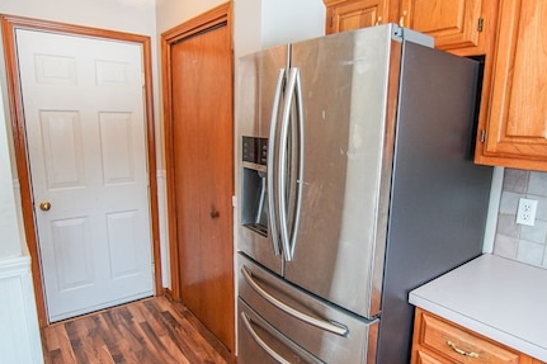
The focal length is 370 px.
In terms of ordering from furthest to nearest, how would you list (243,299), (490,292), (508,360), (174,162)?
(174,162), (243,299), (490,292), (508,360)

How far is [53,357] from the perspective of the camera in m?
2.35

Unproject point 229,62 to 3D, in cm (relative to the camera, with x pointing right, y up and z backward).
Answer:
(-24, 65, -206)

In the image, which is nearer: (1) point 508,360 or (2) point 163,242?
(1) point 508,360

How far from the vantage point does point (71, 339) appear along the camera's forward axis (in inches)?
100.0

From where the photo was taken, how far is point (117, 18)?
8.87ft

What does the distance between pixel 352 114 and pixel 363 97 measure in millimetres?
66

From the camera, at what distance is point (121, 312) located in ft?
9.43

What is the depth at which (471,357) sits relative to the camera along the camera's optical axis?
1151 millimetres

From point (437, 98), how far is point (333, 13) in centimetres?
92

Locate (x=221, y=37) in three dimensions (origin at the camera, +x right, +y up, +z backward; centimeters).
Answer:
(-29, 82, -214)

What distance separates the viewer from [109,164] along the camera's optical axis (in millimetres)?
2784

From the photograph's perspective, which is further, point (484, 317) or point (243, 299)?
point (243, 299)

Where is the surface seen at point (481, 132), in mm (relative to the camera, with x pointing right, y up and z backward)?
(804, 190, -1380)

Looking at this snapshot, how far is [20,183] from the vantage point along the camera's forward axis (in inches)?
97.8

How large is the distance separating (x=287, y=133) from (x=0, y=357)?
1.21 m

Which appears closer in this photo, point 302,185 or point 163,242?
point 302,185

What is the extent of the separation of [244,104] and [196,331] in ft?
5.65

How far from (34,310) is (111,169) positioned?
1640mm

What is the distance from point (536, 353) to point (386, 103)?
84 centimetres

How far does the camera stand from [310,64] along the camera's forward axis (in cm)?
129

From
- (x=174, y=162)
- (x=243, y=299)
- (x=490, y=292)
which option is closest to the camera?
(x=490, y=292)

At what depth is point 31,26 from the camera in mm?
2435
